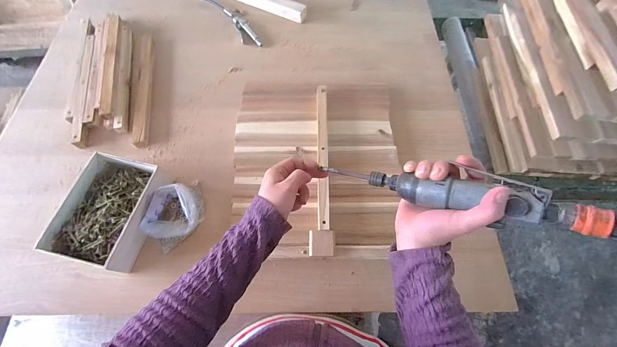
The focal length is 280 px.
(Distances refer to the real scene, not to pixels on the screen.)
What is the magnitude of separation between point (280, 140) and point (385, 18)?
521 mm

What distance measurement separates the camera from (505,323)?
3.974ft

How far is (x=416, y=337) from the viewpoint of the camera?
322 mm

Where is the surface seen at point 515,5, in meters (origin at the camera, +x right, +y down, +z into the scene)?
(0.500, -0.405, 0.671)

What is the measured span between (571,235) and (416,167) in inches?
61.28

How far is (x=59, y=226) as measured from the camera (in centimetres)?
48.5

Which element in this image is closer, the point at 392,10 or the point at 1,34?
the point at 392,10

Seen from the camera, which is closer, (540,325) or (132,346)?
(132,346)

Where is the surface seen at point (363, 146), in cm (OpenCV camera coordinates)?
(11.7, -5.8, 59.5)

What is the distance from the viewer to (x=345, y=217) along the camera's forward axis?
52.8 cm

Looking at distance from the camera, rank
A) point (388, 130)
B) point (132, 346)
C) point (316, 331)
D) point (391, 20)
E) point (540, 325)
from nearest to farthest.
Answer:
1. point (132, 346)
2. point (316, 331)
3. point (388, 130)
4. point (391, 20)
5. point (540, 325)

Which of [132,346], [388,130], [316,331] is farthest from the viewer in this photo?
[388,130]

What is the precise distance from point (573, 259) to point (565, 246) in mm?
62

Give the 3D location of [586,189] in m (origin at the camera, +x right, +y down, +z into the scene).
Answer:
(0.717, 0.040, 0.717)

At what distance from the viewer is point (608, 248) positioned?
1.333 metres

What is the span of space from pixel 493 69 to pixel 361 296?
2.206 feet

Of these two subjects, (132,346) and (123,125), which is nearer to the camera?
(132,346)

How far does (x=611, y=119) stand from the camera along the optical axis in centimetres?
46.4

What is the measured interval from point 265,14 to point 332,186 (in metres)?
0.579

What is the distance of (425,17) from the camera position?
2.682ft

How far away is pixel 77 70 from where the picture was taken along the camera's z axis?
68.8cm

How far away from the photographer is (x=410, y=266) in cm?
31.8

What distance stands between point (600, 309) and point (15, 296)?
6.586 feet
